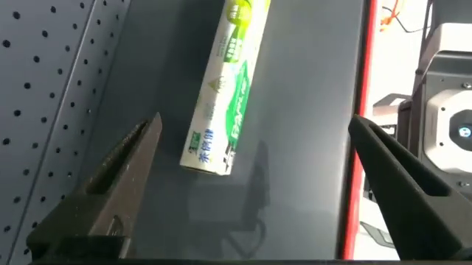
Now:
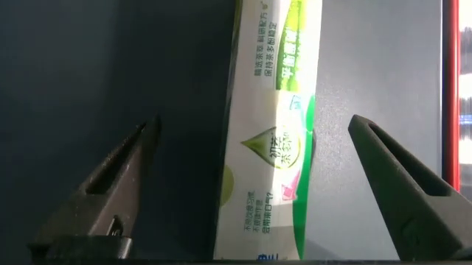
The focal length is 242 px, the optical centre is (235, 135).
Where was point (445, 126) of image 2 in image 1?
[356, 102]
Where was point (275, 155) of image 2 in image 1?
[219, 88]
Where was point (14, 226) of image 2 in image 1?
[114, 126]
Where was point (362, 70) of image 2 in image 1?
[299, 65]
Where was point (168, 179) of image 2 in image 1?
[183, 113]
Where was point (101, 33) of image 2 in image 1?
[164, 44]
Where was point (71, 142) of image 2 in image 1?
[143, 92]
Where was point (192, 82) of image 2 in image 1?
[202, 68]
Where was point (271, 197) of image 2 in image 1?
[214, 104]
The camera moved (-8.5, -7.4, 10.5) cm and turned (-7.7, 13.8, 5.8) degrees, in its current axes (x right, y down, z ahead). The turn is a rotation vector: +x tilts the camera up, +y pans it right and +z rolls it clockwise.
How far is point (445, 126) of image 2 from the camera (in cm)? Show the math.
Match in image 1: (356, 102)
Lens distortion: small
Without the rotation = (356, 102) rotated by (7.7, -13.8, -5.8) degrees = (287, 63)
Disparity in x = 287 - 445 = -158 px
Pixels from centre = 287 - 235 = 52 px
Depth = (focal length * move right - pixels from centre * move ahead) / disparity = (242 * (-8.5) - 52 * 10.5) / (-158) = (-2057 - 546) / (-158) = -2603 / (-158) = 16.5 cm
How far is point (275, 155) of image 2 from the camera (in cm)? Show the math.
Match in image 1: (219, 88)
Lens distortion: small
Without the rotation = (219, 88) rotated by (7.7, -13.8, -5.8) degrees = (150, 55)
Disparity in x = 150 - 275 = -125 px
Pixels from centre = 150 - 235 = -85 px
Depth = (focal length * move right - pixels from centre * move ahead) / disparity = (242 * (-8.5) - (-85) * 10.5) / (-125) = (-2057 - (-892.5)) / (-125) = -1164.5 / (-125) = 9.3 cm
